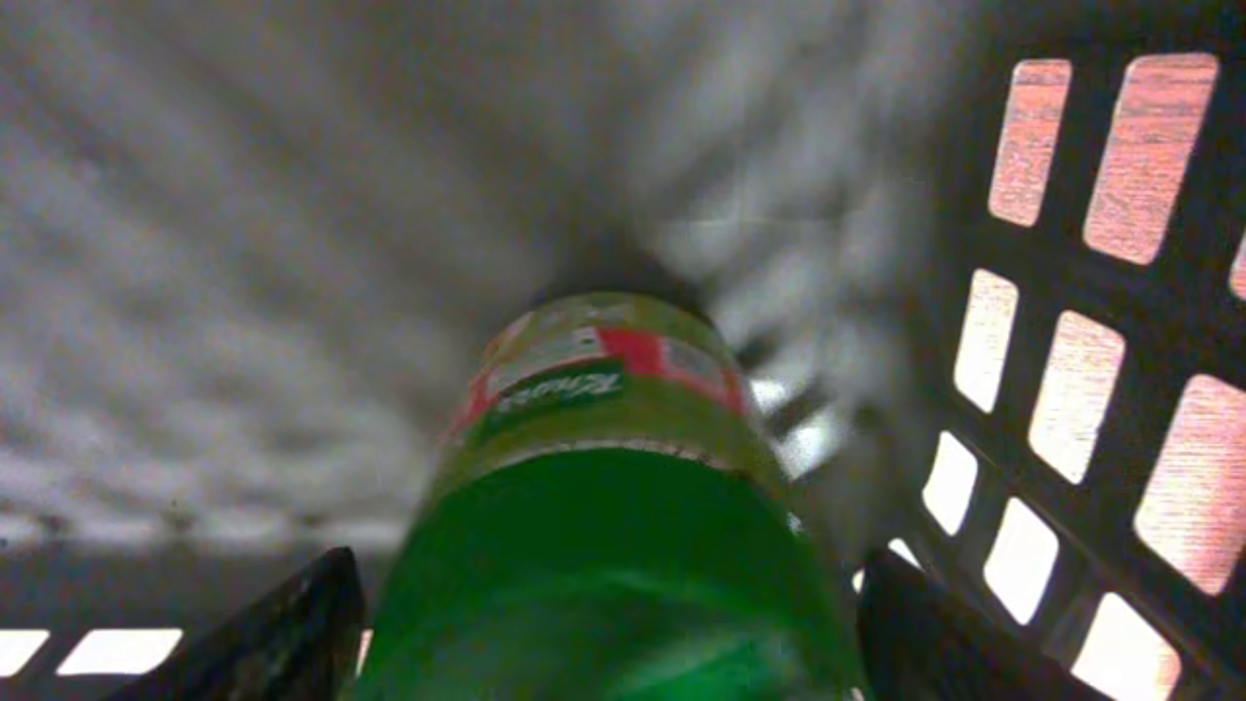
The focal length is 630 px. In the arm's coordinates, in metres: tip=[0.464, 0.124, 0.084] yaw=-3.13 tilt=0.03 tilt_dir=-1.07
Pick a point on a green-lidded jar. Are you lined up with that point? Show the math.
Green-lidded jar: at (604, 448)
Going straight down, the gripper lands at: (622, 391)
Gap right in the image ≈ -0.002 m
Gap up in the image ≈ 0.023 m (measured in the arm's xy plane; from this camera angle, the point appears below the landing spot)
Image right, in the arm's axes = (cos(yaw), sin(yaw)) = (cos(-3.13), sin(-3.13)) = (-1.000, -0.012)
Image up, in the arm's axes = (-sin(yaw), cos(yaw)) = (0.012, -1.000)
Move = gap right × image right + gap up × image up = -0.002 × (-1.000, -0.012) + 0.023 × (0.012, -1.000) = (0.002, -0.023) m
Goal = tip + move = (0.464, 0.124) + (0.002, -0.023) = (0.466, 0.101) m
Length of the move = √(0.002² + (-0.023)²) = 0.023 m
Lined up (within 0.02 m)? 0.023 ≥ 0.02, so no
